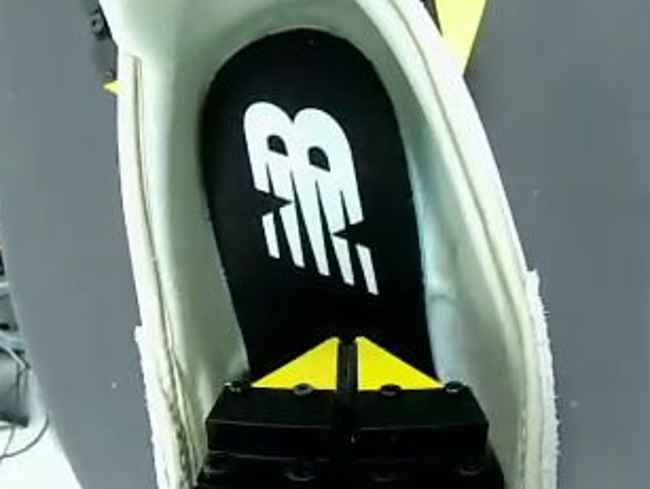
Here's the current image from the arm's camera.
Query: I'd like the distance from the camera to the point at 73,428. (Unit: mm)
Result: 202
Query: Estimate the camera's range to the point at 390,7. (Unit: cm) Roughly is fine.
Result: 7
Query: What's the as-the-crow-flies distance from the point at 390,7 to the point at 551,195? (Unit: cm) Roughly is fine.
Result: 11
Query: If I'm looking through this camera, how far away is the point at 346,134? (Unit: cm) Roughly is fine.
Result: 12
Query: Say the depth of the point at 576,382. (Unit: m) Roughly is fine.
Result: 0.15
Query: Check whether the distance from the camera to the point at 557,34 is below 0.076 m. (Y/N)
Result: N
